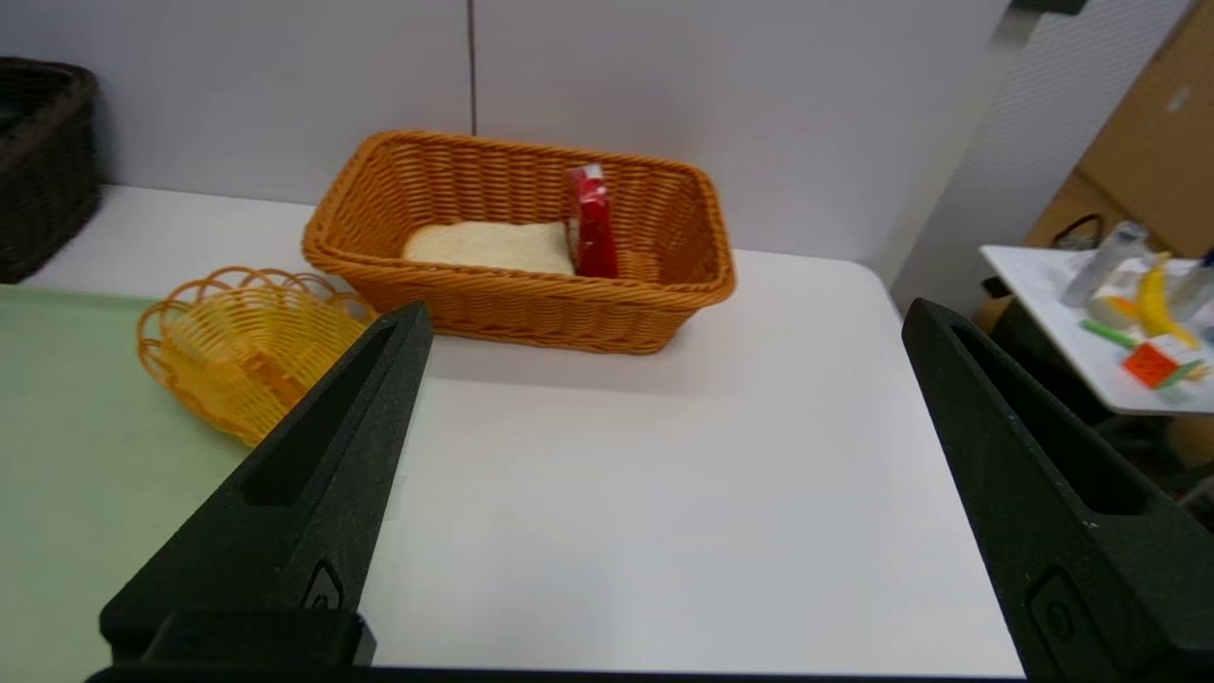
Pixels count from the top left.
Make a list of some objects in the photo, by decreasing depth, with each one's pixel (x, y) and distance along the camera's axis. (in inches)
- yellow banana: [1156, 320], 38.9 in
- clear plastic bottle: [1127, 239], 37.9 in
- orange box: [1152, 367], 35.2 in
- brown wicker basket: [674, 254], 21.0 in
- white bread slice: [536, 248], 20.0 in
- red package: [592, 249], 18.7 in
- dark brown wicker basket: [49, 179], 17.9 in
- yellow wicker basket: [239, 347], 16.2 in
- green placemat: [100, 464], 14.0 in

